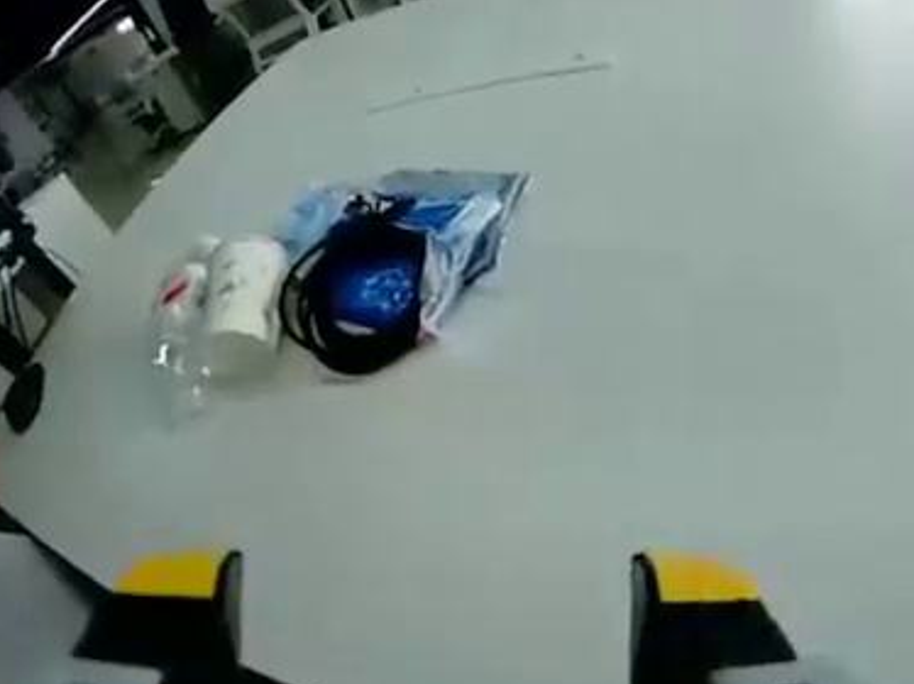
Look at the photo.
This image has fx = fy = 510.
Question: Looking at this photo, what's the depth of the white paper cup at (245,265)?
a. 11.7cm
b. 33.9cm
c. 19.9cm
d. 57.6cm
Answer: b

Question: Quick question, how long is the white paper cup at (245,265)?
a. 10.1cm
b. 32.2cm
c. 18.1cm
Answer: a

